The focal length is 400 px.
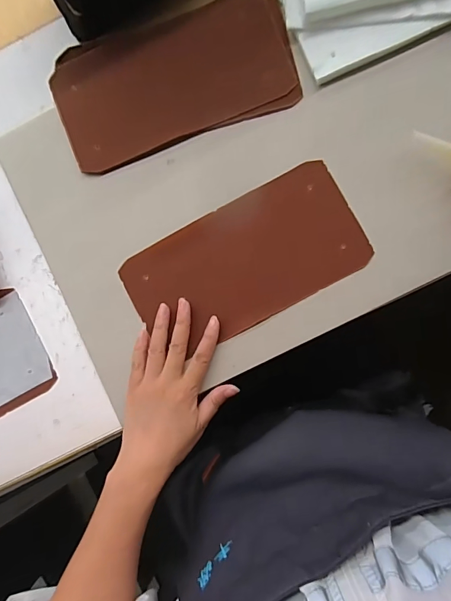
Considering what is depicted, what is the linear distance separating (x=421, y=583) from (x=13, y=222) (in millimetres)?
502

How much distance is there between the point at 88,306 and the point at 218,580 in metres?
0.307

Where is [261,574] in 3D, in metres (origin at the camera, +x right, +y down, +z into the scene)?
(0.023, 0.176, 0.232)

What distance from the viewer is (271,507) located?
0.292 meters

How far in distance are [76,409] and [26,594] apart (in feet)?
0.624

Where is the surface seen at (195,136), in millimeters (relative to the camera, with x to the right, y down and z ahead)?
(-33, -175, 467)

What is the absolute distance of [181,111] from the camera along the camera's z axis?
18.87 inches

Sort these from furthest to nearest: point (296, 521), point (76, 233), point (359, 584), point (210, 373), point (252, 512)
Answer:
point (76, 233) → point (210, 373) → point (252, 512) → point (296, 521) → point (359, 584)

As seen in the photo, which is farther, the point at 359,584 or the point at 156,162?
the point at 156,162

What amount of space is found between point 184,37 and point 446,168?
12.73 inches

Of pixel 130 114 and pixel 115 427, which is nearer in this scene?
pixel 115 427

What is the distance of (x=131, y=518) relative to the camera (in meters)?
0.343

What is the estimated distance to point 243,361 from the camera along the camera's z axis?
422 mm

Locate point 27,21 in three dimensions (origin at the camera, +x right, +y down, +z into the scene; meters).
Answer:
(-0.229, -0.315, 0.511)

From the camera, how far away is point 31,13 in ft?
1.676

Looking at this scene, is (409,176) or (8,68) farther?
(8,68)

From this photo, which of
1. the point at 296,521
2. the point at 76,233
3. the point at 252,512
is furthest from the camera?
the point at 76,233

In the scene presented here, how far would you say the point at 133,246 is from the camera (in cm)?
45.7

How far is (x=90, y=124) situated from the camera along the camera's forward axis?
47.4 centimetres

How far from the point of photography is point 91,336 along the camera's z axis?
44.2cm

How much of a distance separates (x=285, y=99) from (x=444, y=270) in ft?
0.824

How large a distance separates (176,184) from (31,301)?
210mm

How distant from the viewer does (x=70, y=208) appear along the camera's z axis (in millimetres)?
464
